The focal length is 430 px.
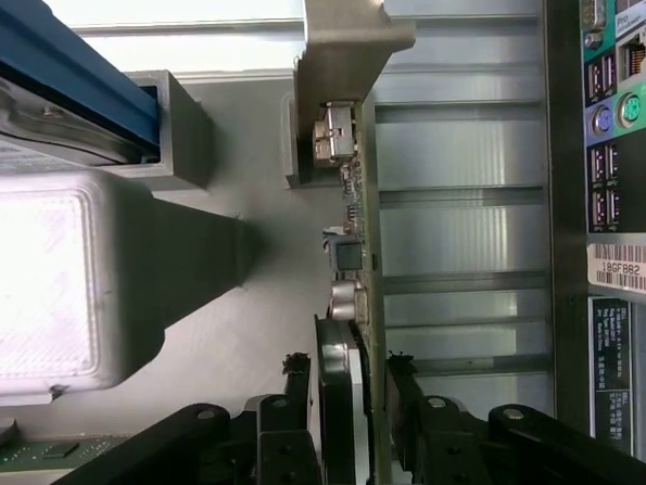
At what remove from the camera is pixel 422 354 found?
20.1cm

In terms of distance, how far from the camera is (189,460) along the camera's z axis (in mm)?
90

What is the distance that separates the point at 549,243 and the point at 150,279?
175 millimetres

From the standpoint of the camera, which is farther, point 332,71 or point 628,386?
point 628,386

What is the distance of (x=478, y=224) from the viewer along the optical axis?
0.199 m

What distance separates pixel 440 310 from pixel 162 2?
0.633 ft

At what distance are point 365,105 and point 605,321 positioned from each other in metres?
0.141

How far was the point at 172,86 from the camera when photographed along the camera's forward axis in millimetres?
155

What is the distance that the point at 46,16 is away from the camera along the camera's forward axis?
0.091 metres

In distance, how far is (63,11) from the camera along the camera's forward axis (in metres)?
0.196

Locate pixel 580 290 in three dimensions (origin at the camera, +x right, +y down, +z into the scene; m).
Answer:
(0.112, 0.021, 0.184)

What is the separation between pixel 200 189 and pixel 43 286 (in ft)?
0.468

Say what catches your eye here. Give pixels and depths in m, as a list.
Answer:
- gpu (358,227): 0.122 m

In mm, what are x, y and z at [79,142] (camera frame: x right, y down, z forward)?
(-71, -29, 124)

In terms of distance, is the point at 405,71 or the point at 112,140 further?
the point at 405,71

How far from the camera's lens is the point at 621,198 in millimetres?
162

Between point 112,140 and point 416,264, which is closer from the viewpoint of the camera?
point 112,140

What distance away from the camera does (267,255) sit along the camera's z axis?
19.4 centimetres
